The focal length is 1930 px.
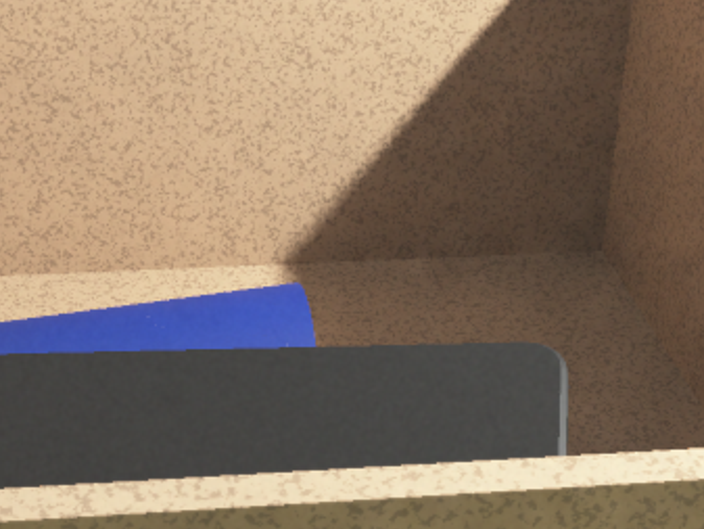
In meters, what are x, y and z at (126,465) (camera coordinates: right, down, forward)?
(-0.055, 0.049, 0.470)

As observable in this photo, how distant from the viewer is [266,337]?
1.858 ft

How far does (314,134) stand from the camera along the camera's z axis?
2.352 ft

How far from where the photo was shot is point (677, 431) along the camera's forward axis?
0.65 m

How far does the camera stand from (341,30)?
0.70m

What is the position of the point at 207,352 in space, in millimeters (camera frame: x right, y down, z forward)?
(-37, 22, 495)

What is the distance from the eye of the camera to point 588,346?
697 mm

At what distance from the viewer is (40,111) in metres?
0.69

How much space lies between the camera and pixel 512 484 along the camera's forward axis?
0.32 m

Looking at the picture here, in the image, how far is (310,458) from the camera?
463 mm

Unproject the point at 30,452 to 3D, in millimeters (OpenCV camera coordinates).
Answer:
(-80, 47, 477)

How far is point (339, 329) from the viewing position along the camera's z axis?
0.70 meters
